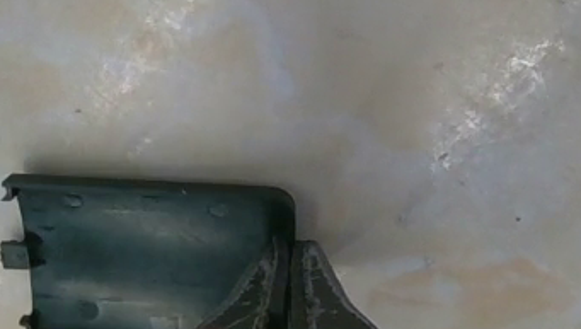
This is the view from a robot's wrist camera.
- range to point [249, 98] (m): 0.14
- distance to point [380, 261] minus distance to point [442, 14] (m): 0.02
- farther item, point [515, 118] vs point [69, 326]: point [69, 326]
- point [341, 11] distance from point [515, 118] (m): 0.04
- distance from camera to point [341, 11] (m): 0.13
